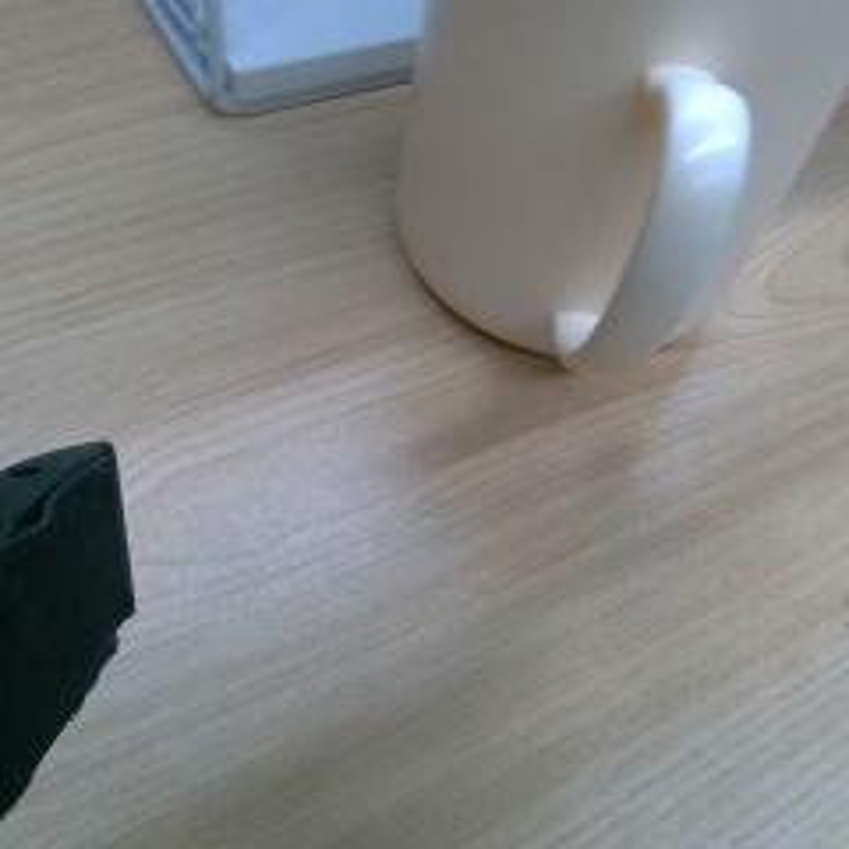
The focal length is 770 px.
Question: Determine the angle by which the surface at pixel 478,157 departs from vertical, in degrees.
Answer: 1 degree

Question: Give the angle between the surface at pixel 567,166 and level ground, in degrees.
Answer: 86 degrees

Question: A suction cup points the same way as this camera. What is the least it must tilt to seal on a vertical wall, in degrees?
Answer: 57 degrees

